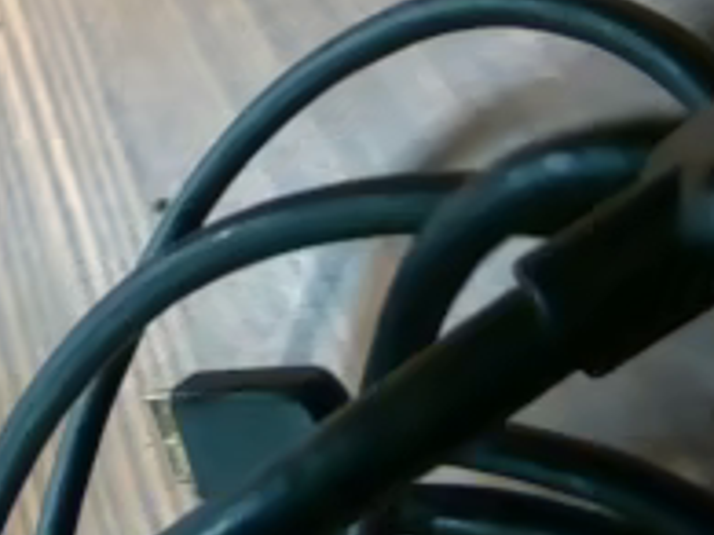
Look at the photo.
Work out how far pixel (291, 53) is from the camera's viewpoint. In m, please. 0.192
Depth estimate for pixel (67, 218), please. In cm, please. 23.2
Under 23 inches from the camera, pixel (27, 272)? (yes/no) Yes.
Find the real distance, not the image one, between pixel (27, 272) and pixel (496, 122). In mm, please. 119
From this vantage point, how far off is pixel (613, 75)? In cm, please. 15.1
